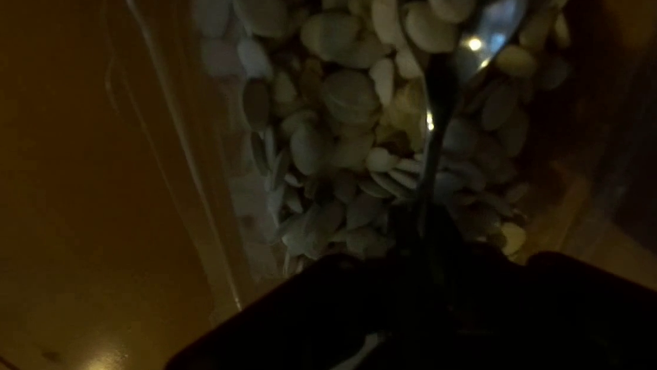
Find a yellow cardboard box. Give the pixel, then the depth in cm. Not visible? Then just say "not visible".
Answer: not visible
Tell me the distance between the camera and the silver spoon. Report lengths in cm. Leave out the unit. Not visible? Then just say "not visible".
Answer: 12.4
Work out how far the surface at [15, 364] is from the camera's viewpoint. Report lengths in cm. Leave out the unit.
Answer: 27.3
